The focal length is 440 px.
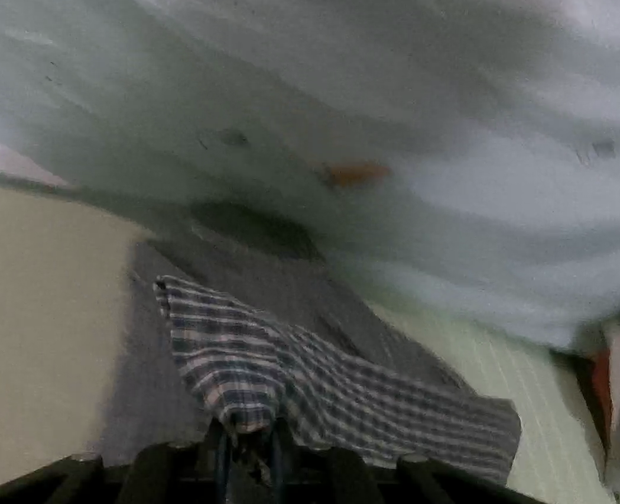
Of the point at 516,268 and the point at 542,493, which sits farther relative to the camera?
the point at 516,268

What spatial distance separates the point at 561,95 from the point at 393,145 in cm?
18.5

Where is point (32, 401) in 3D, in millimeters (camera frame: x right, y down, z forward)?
(-202, 106, 258)

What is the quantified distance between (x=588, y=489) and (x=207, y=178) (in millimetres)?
594

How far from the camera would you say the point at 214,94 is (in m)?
0.37

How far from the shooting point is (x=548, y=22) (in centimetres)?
31.9

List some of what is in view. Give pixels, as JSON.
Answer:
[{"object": "shirt", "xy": [252, 365]}]

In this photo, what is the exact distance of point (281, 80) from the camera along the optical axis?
14.18 inches

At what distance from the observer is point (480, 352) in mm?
548

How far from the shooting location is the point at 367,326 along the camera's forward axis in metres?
0.46

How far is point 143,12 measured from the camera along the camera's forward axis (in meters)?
0.32

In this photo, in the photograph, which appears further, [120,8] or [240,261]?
[240,261]

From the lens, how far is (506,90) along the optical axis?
362 millimetres

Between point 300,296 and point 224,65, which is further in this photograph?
point 300,296

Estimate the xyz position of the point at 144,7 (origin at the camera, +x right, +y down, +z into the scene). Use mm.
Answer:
(-133, -217, 316)

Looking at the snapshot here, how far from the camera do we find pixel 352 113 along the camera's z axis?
0.38 meters

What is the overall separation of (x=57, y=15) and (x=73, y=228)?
0.24m

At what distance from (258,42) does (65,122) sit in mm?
226
